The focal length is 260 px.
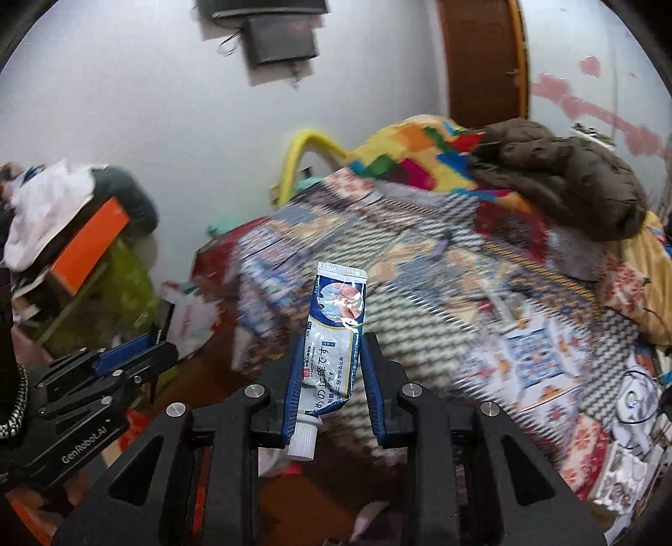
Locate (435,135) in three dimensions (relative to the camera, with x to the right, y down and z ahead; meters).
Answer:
(0.407, -0.536, 0.809)

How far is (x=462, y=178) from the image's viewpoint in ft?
2.203

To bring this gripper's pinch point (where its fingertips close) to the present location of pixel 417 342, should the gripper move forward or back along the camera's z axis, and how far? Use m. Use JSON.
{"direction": "forward", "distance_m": 0.227}

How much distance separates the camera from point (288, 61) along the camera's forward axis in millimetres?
992

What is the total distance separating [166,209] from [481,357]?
4.076 feet

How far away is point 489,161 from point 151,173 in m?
1.284

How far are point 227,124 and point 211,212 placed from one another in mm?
444

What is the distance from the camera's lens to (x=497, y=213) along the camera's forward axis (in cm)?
51.7

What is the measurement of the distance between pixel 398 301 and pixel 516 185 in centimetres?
43.9

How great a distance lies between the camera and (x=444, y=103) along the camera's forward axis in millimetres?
2216

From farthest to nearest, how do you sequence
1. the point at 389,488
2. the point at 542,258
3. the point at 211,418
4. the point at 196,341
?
the point at 196,341 > the point at 389,488 > the point at 542,258 > the point at 211,418

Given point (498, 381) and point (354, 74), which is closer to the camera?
point (498, 381)

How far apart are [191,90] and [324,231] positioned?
3.155 feet

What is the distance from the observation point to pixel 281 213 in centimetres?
63.4

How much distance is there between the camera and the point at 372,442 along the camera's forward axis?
349 millimetres

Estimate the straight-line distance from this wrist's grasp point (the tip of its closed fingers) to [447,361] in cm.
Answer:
26.9

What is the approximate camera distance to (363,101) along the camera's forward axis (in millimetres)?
1520

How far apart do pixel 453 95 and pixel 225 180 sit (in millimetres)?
2590

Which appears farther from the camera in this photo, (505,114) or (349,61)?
(505,114)

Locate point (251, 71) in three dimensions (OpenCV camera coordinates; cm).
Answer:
(-37.5, -101.8, 93.3)

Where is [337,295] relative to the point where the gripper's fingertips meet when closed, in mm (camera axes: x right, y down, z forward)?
(4, -27, 7)

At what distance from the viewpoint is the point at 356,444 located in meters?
0.374

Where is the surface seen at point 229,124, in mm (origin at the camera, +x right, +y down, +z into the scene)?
(-469, -729, 1017)

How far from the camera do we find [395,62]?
1519 mm

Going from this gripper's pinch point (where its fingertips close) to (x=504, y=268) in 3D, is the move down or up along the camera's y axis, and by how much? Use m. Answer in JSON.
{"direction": "up", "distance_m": 0.055}

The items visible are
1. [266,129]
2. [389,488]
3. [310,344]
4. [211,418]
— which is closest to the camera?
[211,418]
